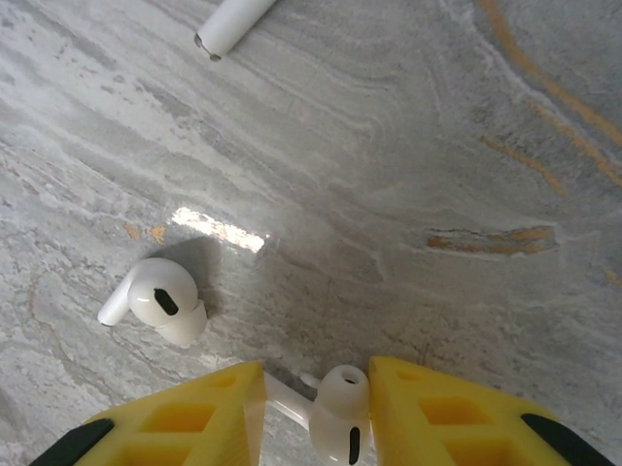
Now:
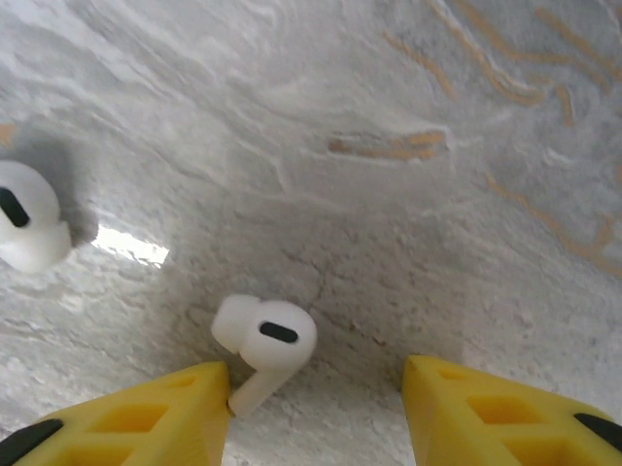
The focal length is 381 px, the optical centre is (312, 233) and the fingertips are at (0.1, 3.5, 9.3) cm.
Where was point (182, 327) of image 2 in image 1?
[295, 388]
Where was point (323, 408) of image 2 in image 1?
out of view
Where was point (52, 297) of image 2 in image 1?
[194, 355]
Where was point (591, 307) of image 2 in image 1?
out of view
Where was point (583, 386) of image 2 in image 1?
out of view
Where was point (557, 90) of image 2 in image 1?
out of view
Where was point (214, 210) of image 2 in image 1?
[320, 294]
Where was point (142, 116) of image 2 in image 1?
[259, 219]
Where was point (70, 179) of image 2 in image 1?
[205, 267]
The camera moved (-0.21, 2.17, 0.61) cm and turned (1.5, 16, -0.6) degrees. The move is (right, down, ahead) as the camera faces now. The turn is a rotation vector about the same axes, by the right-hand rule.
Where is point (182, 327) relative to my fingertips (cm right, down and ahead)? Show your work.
Match in image 1: (295, 388)
Lens distortion: small
Corrected for the turn = (295, 388) rotated by (-1.5, -16, 0.6) degrees = (181, 408)
Shift in y = 408 - 327 = 81 px
Pixels from centre = 408 - 233 = 175 px
Depth = (focal length · move down - pixels from centre · move ahead) / shift = (381 · 2.17 - 175 · 0.61) / 81 = (826.77 - 106.75) / 81 = 720.02 / 81 = 8.9 cm
Right of the camera = (x - centre x) · depth / focal length = (182 - 312) · 8.9 / 381 = -3.0 cm
Down from the camera = (y - centre y) · depth / focal length = (327 - 233) · 8.9 / 381 = 2.2 cm
Offset = (right, down, depth) - fingertips = (-3.0, 2.2, 8.9) - (0.1, 3.5, 9.3) = (-3.1, -1.3, -0.4) cm
Between the fingers? maybe
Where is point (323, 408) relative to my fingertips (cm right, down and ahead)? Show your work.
Match in image 1: out of view, so can't triangulate
Depth by eye ≈ 9.6 cm
Right of the camera = (x - centre x) · depth / focal length = (323 - 312) · 9.6 / 381 = 0.3 cm
Down from the camera = (y - centre y) · depth / focal length = (408 - 233) · 9.6 / 381 = 4.4 cm
Offset = (right, down, depth) - fingertips = (0.3, 4.4, 9.6) - (0.1, 3.5, 9.3) = (0.2, 0.9, 0.3) cm
Between the fingers? yes
